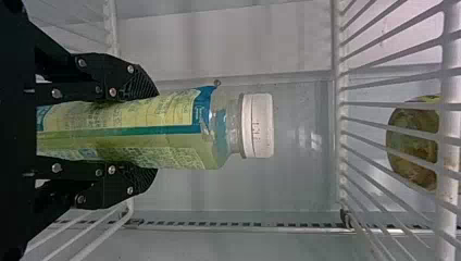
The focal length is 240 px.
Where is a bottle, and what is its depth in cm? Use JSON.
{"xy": [179, 129], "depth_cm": 13.8}
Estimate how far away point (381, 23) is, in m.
0.27
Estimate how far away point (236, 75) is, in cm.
30.1
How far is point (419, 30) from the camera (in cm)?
26.6
